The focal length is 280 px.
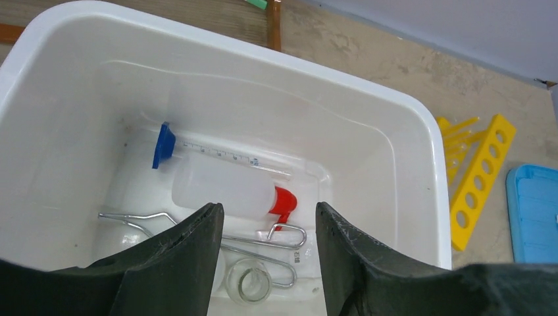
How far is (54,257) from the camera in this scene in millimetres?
242

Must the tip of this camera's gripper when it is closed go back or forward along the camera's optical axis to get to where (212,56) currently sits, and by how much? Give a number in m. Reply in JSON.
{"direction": "forward", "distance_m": 0.076}

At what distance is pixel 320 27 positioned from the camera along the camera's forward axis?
48.3 cm

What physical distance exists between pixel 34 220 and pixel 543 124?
846 millimetres

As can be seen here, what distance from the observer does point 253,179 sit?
0.334 meters

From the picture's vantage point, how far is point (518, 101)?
59.4 centimetres

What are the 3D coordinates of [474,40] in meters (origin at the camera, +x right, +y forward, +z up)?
(0.387, 0.566, 0.243)

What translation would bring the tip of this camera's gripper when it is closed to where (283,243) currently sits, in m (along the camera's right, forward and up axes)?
(0.008, 0.211, -0.081)

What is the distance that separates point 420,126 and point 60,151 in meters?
0.306

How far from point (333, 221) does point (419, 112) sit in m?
0.194

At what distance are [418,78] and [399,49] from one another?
0.215 ft

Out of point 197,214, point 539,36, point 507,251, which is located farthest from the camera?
point 539,36

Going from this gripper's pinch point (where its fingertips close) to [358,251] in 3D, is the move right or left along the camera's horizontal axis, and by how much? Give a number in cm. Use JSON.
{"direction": "right", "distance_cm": 2.9}

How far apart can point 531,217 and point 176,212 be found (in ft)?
1.973

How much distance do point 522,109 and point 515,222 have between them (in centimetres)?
25.6

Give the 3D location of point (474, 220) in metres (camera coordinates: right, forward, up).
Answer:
(0.245, 0.358, -0.076)

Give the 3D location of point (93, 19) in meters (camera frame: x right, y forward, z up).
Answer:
(-0.131, 0.194, 0.098)

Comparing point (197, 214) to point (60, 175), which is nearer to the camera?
point (197, 214)

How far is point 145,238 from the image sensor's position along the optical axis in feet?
1.062

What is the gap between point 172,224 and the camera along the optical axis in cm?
33.7

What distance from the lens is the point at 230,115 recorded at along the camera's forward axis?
314mm

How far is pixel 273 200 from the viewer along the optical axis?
336mm

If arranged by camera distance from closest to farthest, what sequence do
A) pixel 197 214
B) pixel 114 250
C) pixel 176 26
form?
pixel 197 214 → pixel 176 26 → pixel 114 250

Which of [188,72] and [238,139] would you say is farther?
[238,139]

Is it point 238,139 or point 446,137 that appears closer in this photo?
point 238,139

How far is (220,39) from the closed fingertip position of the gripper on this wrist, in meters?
0.142

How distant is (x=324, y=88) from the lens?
0.812ft
